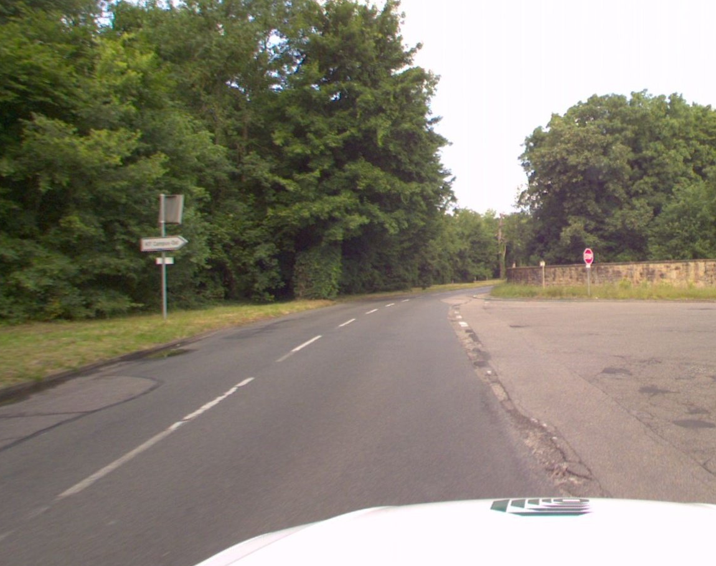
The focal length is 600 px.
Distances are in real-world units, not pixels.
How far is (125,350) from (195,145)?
15386 millimetres

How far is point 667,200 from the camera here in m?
53.9

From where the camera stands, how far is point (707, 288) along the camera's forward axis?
2894 cm

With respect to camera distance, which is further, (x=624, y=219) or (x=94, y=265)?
(x=624, y=219)

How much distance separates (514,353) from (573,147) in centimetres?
4760

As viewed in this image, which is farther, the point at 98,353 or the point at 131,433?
the point at 98,353

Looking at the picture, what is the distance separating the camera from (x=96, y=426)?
734 centimetres

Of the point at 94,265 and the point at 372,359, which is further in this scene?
the point at 94,265

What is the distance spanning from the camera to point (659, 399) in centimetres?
652

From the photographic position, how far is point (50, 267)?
2345 centimetres

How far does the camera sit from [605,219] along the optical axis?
53.9 metres

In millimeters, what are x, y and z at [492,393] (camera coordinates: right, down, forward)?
(1675, 1343, 7263)

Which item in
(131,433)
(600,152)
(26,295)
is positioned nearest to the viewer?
(131,433)

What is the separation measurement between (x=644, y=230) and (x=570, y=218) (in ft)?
23.7

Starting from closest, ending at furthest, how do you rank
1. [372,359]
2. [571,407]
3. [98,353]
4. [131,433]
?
[571,407]
[131,433]
[372,359]
[98,353]

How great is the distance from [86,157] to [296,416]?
18188 millimetres

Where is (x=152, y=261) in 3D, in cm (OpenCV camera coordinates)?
(-700, -82, 2532)

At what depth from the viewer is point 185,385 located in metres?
9.59

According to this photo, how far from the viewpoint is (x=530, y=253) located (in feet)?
220

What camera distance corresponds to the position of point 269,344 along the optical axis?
47.4 feet

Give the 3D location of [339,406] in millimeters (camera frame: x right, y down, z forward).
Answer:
(-121, 1357, 7096)

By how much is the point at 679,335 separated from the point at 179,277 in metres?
23.8

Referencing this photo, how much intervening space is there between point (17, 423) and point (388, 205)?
29984 millimetres
